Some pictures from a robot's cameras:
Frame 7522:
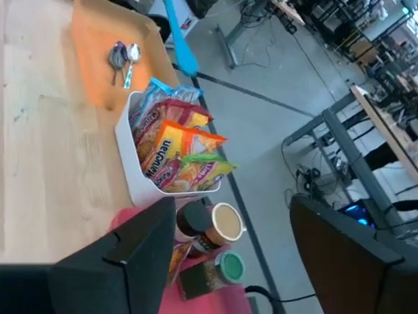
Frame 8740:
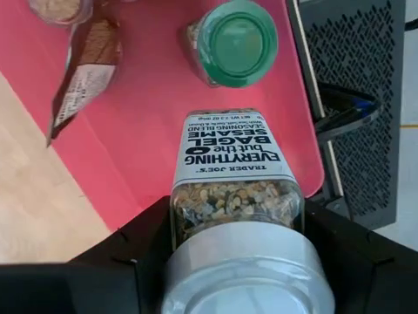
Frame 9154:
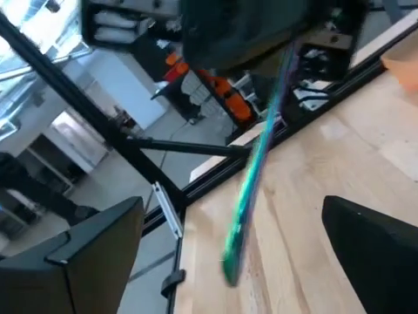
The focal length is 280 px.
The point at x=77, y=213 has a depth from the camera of 82.3 centimeters.
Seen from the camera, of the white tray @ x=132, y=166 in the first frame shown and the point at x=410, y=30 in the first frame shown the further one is the point at x=410, y=30 in the first frame shown.
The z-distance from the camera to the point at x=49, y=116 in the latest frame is 464.8 centimeters.
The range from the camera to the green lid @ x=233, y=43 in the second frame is 15.0 centimeters.
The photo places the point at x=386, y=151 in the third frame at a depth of 43.0 centimeters.
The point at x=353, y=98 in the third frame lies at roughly 60.2 centimeters from the camera.
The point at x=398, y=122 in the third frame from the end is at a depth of 259.5 centimeters.
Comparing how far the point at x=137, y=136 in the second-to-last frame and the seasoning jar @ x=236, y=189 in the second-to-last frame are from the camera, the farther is the point at x=137, y=136 in the second-to-last frame.
